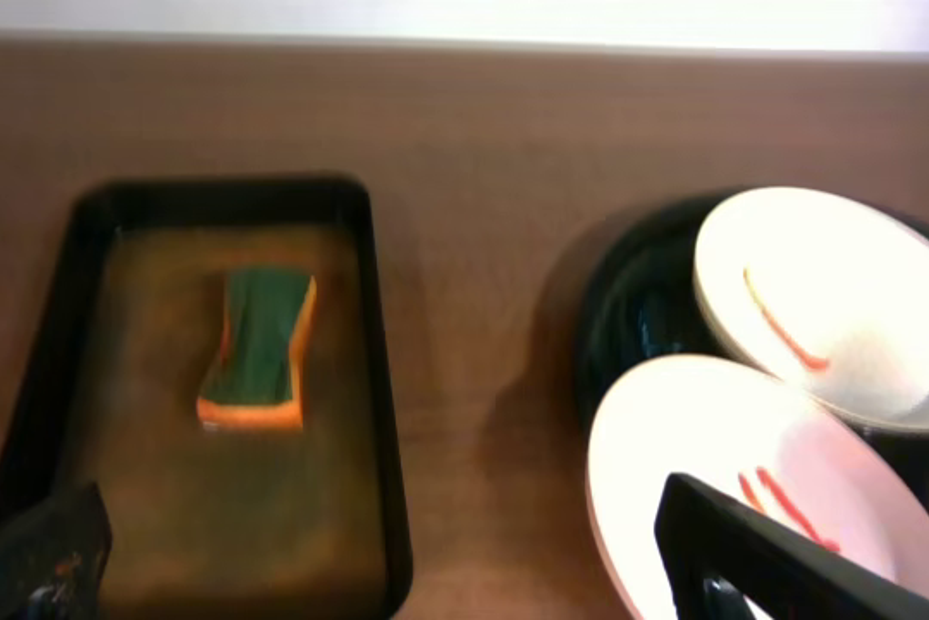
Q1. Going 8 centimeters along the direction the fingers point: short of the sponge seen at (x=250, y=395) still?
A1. yes

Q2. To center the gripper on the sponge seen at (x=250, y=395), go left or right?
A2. left

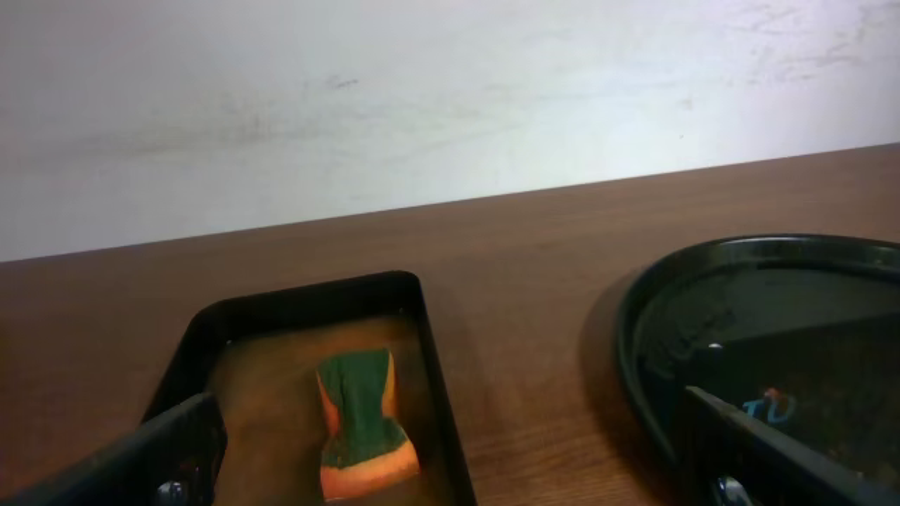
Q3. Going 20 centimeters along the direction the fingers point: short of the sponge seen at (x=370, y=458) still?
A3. no

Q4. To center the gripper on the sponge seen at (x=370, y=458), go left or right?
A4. left

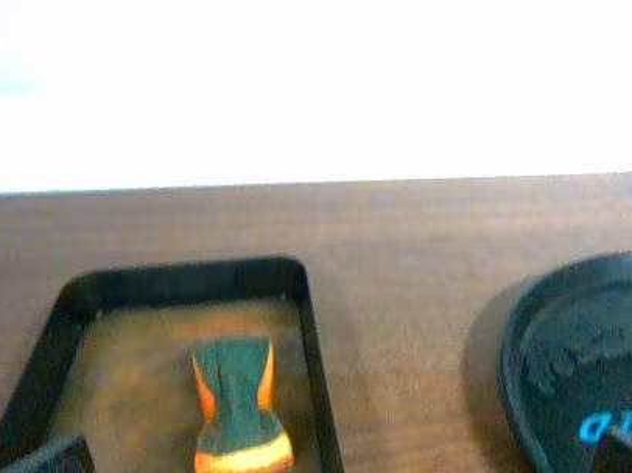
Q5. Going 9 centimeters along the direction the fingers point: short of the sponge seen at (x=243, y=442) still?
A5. yes

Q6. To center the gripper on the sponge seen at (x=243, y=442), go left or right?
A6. left

